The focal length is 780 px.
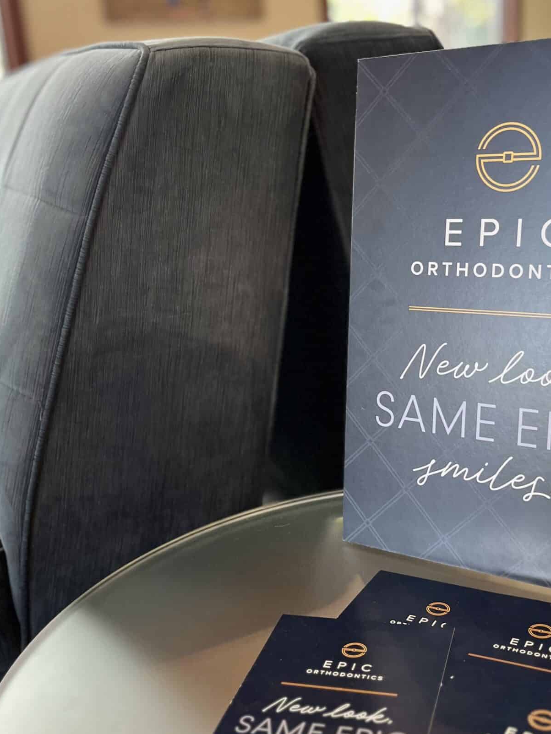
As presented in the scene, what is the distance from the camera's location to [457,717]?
0.40 metres

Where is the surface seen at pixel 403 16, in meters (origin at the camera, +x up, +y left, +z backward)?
(2.38, -0.87, -5.28)

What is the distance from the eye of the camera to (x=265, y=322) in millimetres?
785

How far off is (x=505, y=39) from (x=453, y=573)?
596 cm

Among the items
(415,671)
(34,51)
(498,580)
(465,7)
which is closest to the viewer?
(415,671)

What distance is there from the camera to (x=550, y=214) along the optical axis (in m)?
0.47

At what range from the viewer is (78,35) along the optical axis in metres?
4.32

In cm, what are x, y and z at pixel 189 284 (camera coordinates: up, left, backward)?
(8, 8, -73)

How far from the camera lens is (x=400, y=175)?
529 millimetres

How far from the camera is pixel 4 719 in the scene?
46 cm

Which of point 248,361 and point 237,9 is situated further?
point 237,9

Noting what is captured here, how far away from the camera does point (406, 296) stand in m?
0.53

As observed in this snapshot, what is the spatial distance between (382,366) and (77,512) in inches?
13.8

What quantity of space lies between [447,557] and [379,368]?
0.46 feet

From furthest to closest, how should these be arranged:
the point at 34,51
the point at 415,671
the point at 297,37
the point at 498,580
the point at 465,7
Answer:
1. the point at 465,7
2. the point at 34,51
3. the point at 297,37
4. the point at 498,580
5. the point at 415,671

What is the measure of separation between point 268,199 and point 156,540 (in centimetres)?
36

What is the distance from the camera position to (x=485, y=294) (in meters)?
0.50

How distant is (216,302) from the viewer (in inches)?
29.5

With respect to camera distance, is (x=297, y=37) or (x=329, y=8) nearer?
(x=297, y=37)

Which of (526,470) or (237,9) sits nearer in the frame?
(526,470)

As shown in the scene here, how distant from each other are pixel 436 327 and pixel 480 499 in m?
0.12

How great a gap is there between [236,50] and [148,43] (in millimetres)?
80

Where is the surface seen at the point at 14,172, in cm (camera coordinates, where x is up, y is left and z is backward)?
(22, 30, -92)
